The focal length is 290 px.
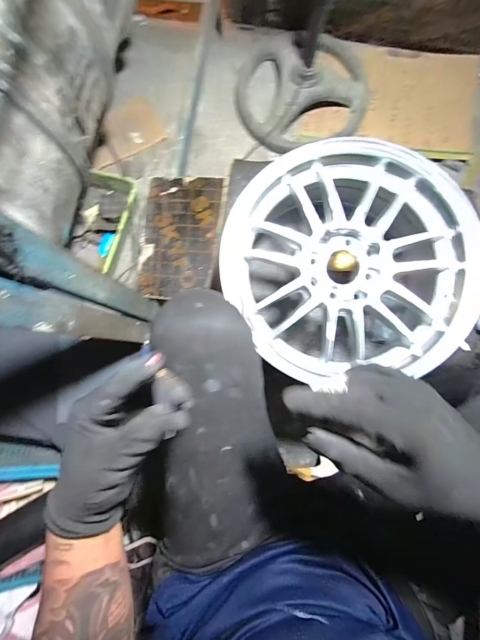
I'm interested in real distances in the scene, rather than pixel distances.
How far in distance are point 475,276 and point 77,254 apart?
0.936 metres

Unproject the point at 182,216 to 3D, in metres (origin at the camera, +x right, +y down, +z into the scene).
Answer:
(-0.142, -0.257, 0.709)

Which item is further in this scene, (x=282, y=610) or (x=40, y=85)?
(x=40, y=85)

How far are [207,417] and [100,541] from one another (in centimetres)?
13.9

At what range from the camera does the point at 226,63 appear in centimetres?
93.0

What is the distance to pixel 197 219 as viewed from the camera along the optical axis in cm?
70.5

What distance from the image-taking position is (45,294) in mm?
332

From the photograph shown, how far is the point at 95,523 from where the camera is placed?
0.244 m

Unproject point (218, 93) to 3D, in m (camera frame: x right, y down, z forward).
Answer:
(-0.071, -0.736, 0.930)

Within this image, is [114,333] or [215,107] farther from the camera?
[215,107]

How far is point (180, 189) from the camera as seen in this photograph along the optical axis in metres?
0.709

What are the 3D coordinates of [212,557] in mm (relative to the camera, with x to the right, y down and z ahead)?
(-34, 294, 354)

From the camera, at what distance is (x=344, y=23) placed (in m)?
0.908

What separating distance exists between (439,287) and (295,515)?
0.427 meters

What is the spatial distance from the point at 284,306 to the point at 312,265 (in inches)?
5.60

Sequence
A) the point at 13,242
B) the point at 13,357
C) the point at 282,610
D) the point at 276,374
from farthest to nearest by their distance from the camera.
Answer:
the point at 13,357 > the point at 276,374 > the point at 282,610 > the point at 13,242

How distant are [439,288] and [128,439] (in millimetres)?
524

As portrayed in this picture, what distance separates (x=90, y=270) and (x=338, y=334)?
1.333 ft

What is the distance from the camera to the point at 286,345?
0.491 m

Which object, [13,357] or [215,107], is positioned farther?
[215,107]

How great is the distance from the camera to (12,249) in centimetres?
26.7

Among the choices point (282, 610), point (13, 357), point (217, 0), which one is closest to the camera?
point (282, 610)

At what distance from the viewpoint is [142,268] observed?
0.694 metres
